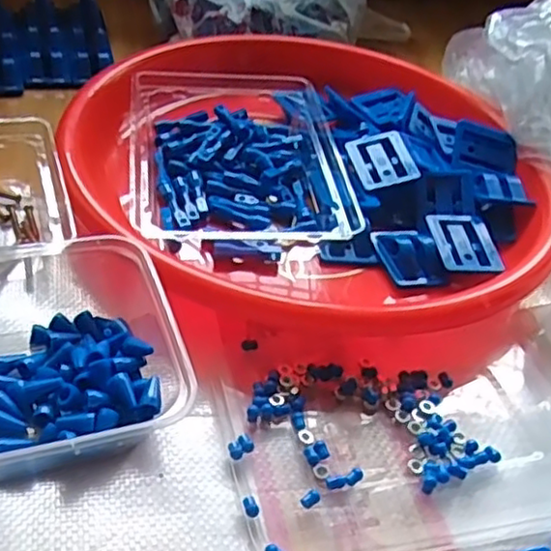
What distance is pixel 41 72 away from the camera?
19.73 inches

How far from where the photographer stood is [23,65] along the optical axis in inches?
19.56

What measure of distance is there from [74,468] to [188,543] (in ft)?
0.190

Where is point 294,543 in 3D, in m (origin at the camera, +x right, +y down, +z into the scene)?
(0.007, 0.105, 0.258)

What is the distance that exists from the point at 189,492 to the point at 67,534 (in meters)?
0.050

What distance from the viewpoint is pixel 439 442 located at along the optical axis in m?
0.295

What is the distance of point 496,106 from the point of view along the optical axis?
1.595 feet

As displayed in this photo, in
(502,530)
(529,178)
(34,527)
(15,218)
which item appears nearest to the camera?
(34,527)

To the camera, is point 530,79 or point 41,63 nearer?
point 530,79

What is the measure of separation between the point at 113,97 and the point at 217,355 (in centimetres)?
19.7

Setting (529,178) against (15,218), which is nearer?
(15,218)

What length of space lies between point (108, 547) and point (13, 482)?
0.160 feet

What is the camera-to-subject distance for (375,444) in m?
0.300

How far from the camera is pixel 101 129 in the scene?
15.97 inches

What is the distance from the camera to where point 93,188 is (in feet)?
1.201

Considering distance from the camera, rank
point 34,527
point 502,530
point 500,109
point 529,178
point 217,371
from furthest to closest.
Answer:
point 500,109
point 529,178
point 217,371
point 502,530
point 34,527

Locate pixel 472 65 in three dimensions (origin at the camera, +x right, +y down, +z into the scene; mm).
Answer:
(140, -150, 502)

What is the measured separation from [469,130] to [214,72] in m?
0.176

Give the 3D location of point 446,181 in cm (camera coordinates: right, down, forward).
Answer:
(10.5, -5.8, 42.7)

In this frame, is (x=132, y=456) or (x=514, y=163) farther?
(x=514, y=163)

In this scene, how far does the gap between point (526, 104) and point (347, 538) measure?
322mm

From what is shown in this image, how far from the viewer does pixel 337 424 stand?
0.307 m

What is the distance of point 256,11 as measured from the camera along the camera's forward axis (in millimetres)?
544
